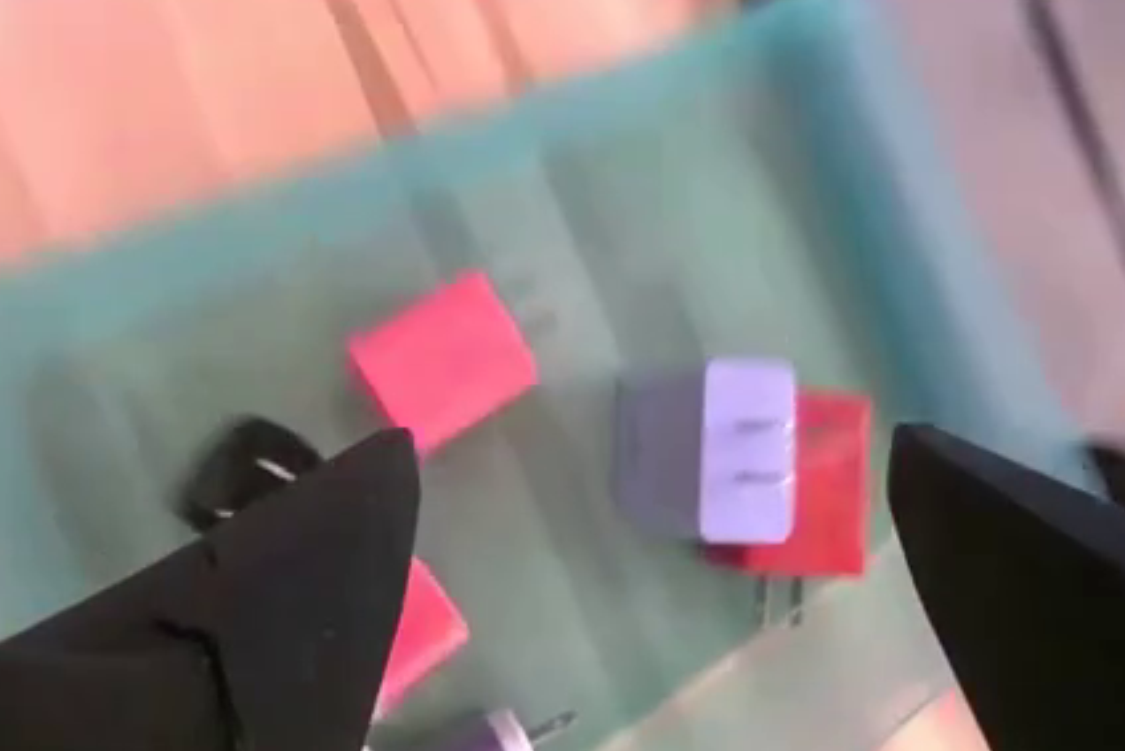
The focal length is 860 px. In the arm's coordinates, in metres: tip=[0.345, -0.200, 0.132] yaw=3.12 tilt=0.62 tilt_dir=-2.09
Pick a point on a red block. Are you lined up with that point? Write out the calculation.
Red block: at (441, 356)
Going straight down, the gripper lands at: (462, 457)
Offset right in the image ~ -0.014 m
Offset up in the image ~ 0.024 m
Image right, in the arm's axes = (cos(yaw), sin(yaw)) = (cos(3.12), sin(3.12)) = (-1.000, 0.022)
Image up, in the arm's axes = (-sin(yaw), cos(yaw)) = (-0.022, -1.000)
Move = offset right * image right + offset up * image up = -0.014 * (-1.000, 0.022) + 0.024 * (-0.022, -1.000) = (0.013, -0.024) m
New position = tip + move = (0.345, -0.200) + (0.013, -0.024) = (0.358, -0.224) m
Length of the move = sqrt(0.013**2 + (-0.024)**2) = 0.027 m
Lined up (within 0.02 m)? 0.027 >= 0.02, so no
